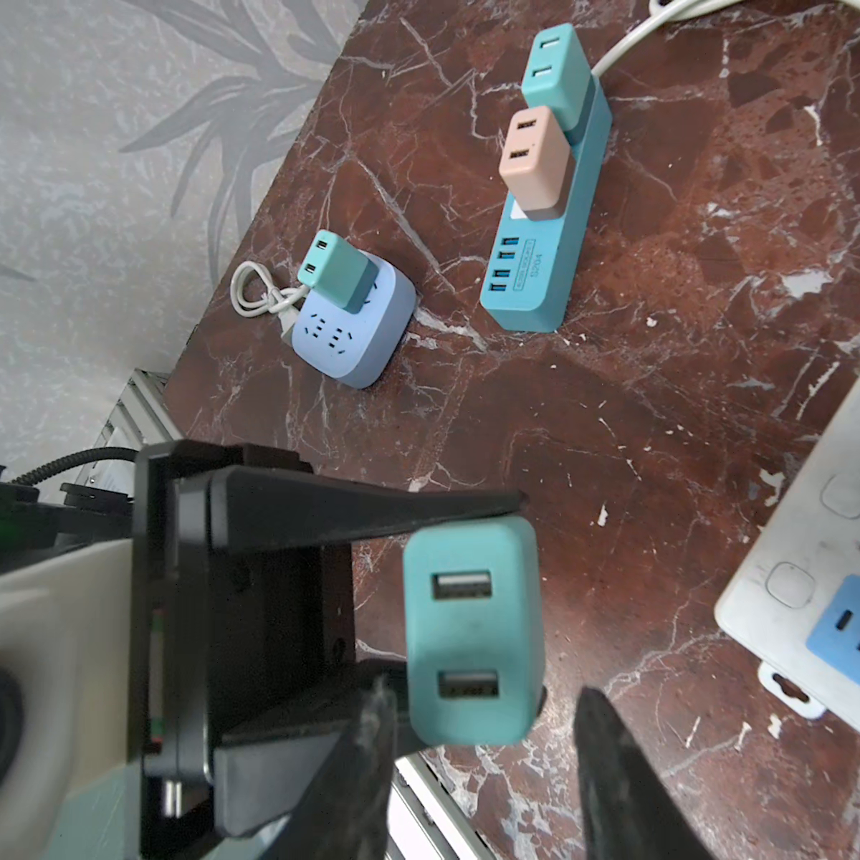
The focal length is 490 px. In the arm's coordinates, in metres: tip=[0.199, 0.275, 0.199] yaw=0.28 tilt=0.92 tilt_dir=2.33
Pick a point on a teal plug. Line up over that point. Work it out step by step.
Teal plug: pixel (474, 610)
Where the gripper would land: (477, 708)
Error right in the picture ≈ 0.001 m
Error up in the picture ≈ 0.017 m
Picture right, in the arm's axes = (cos(yaw), sin(yaw)) = (cos(0.28), sin(0.28)) = (0.961, 0.276)
Picture up, in the arm's axes = (-sin(yaw), cos(yaw)) = (-0.276, 0.961)
Move = error right × picture right + error up × picture up = 0.001 × (0.961, 0.276) + 0.017 × (-0.276, 0.961) = (-0.004, 0.017) m
Goal = tip + move = (0.199, 0.275) + (-0.004, 0.017) = (0.195, 0.292) m
Length of the move = √((-0.004)² + 0.017²) = 0.017 m
Lined up already (within 0.02 m)? 0.017 < 0.02, so yes
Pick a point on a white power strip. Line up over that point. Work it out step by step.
White power strip: pixel (837, 503)
Where the gripper would land: (477, 708)
Error right in the picture ≈ 0.082 m
Error up in the picture ≈ 0.056 m
Picture right, in the arm's axes = (cos(yaw), sin(yaw)) = (cos(0.28), sin(0.28)) = (0.961, 0.276)
Picture up, in the arm's axes = (-sin(yaw), cos(yaw)) = (-0.276, 0.961)
Move = error right × picture right + error up × picture up = 0.082 × (0.961, 0.276) + 0.056 × (-0.276, 0.961) = (0.063, 0.076) m
Goal = tip + move = (0.199, 0.275) + (0.063, 0.076) = (0.262, 0.351) m
Length of the move = √(0.063² + 0.076²) = 0.099 m
Lined up already (within 0.02 m)? 0.099 ≥ 0.02, so no
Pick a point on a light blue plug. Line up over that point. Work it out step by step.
Light blue plug: pixel (555, 84)
Where the gripper would land: (477, 708)
Error right in the picture ≈ -0.011 m, after correcting for the viewing angle (in raw pixels, the point is right of the landing spot)
Error up in the picture ≈ 0.283 m
Picture right, in the arm's axes = (cos(yaw), sin(yaw)) = (cos(0.28), sin(0.28)) = (0.961, 0.276)
Picture up, in the arm's axes = (-sin(yaw), cos(yaw)) = (-0.276, 0.961)
Move = error right × picture right + error up × picture up = -0.011 × (0.961, 0.276) + 0.283 × (-0.276, 0.961) = (-0.089, 0.269) m
Goal = tip + move = (0.199, 0.275) + (-0.089, 0.269) = (0.110, 0.544) m
Length of the move = √((-0.089)² + 0.269²) = 0.283 m
Lined up already (within 0.02 m)? 0.283 ≥ 0.02, so no
